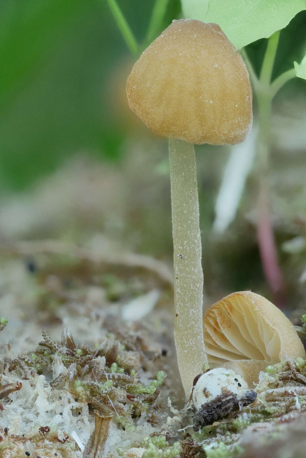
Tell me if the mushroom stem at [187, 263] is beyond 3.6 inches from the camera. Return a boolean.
false
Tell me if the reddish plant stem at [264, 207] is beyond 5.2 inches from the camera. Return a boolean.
false
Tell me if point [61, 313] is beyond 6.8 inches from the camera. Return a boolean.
false
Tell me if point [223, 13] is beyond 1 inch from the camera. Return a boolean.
true
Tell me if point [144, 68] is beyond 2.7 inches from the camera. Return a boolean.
false
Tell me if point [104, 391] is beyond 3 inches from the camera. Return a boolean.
false
